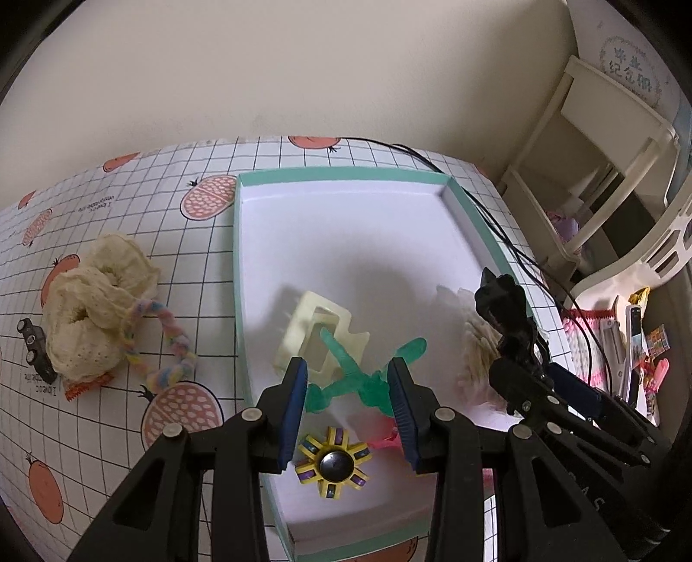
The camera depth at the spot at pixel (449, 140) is 0.363 metres.
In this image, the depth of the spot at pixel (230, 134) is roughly 0.318 metres.
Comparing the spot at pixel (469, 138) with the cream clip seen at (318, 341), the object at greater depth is the spot at pixel (469, 138).
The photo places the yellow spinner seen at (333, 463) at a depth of 0.107 metres.
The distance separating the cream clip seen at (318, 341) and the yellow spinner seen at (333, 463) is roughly 0.069 metres.
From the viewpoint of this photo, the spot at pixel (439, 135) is 0.355 metres away.
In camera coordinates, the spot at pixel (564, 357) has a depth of 0.214 metres.
